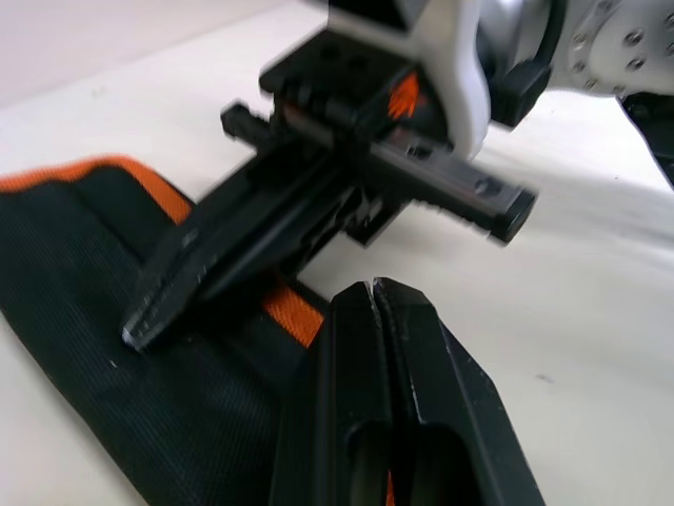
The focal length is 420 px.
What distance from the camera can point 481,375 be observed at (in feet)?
0.215

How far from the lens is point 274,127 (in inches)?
5.20

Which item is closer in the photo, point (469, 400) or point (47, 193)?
point (469, 400)

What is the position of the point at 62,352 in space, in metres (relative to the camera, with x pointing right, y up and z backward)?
(-0.077, -0.029, -0.115)

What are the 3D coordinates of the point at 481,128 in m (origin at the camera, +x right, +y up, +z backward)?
(0.046, 0.039, -0.132)

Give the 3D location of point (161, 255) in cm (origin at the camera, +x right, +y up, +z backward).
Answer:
(-4.8, -0.1, -11.3)

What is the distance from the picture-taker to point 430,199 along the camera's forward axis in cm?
11.1

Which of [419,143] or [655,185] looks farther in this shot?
[655,185]

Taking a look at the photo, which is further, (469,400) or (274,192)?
(274,192)

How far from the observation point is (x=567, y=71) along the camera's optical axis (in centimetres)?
16.7

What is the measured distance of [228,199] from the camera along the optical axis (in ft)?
0.391

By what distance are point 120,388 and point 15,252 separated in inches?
2.72

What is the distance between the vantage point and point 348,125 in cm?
10.8

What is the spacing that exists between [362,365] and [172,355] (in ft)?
0.225

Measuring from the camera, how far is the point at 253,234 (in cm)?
11.3

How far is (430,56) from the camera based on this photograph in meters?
0.119

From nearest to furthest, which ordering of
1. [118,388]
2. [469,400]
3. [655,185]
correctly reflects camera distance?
[469,400] → [118,388] → [655,185]

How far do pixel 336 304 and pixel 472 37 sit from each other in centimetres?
9.0

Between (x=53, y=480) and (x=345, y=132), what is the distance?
113 millimetres

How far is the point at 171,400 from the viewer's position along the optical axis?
0.343 ft

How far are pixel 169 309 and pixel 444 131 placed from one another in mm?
98

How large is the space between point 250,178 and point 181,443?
7.3 cm

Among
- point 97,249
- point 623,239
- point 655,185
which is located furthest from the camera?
point 655,185
